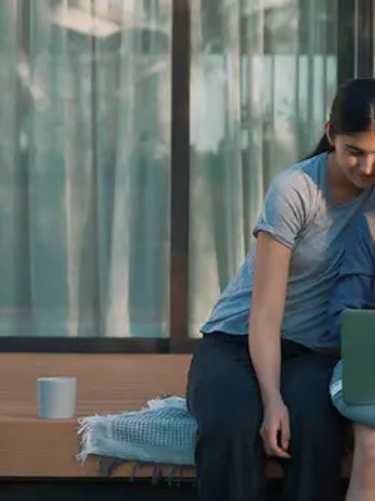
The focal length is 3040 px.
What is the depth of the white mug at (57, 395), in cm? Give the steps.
Edges: (57, 377), (57, 419)
Real size ≈ 11.9 cm
Apparent size = 419 − 377 = 42 px
Distance = focal length × real size ÷ apparent size = 3040 × 11.9 ÷ 42 = 861.3 cm
